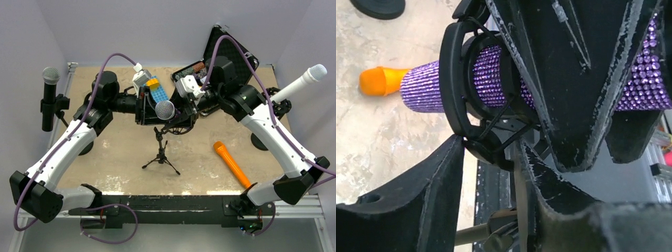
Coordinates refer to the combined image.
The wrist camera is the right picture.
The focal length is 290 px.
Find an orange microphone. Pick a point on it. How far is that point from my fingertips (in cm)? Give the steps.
Where the fingertips would meet: pixel (487, 140), depth ≈ 14.8 cm
Orange microphone: pixel (382, 80), depth ≈ 45.8 cm
Ahead = object depth − fingertip depth = 45.8 − 14.8 = 31.0 cm
Right of the fingertips ≈ -18.5 cm
Down from the fingertips ≈ -4.4 cm
Straight-line distance = √(ahead² + right² + down²) = √(31.0² + (-18.5)² + (-4.4)²) = 36.4 cm
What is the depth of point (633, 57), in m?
0.090
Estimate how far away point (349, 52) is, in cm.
50.5
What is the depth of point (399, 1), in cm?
60.9
